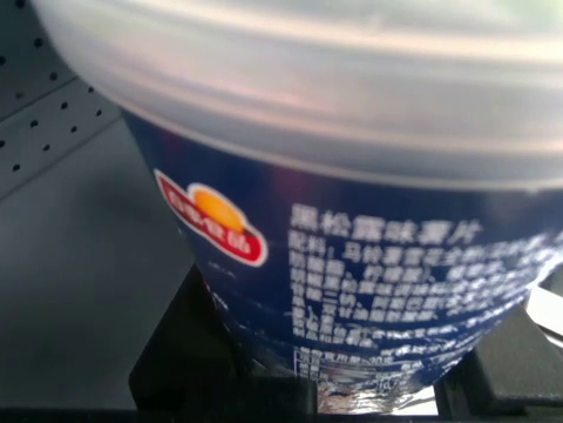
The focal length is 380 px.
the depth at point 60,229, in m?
Point 60,229 sits about 0.265 m away.
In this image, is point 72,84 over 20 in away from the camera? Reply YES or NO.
NO
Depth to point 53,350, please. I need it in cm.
Approximately 22.4 cm.
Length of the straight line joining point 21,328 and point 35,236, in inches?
It comes to 2.4 in.
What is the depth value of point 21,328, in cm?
The depth is 22.6 cm.
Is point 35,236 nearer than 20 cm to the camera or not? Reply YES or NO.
NO
